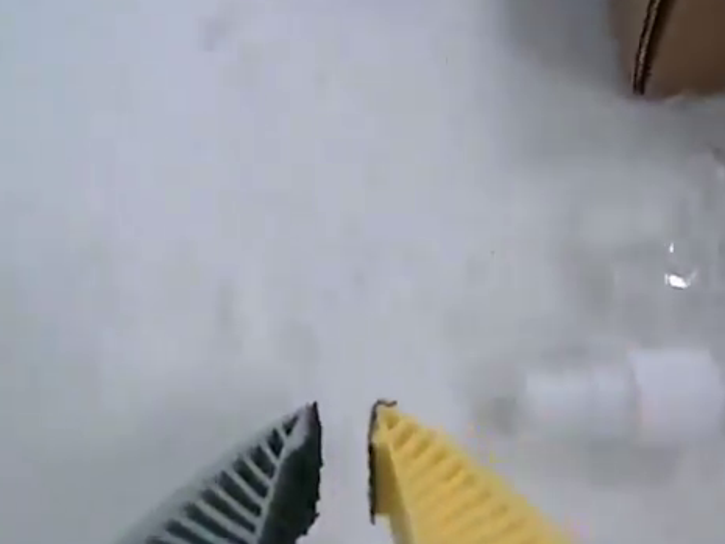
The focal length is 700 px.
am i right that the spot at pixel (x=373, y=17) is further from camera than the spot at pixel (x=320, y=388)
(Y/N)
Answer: Y
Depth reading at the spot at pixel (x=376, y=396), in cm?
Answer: The spot at pixel (x=376, y=396) lies at roughly 17.6cm from the camera.
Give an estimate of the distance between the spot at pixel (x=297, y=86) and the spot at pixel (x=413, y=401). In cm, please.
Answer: The actual distance between the spot at pixel (x=297, y=86) and the spot at pixel (x=413, y=401) is close to 10.7cm.
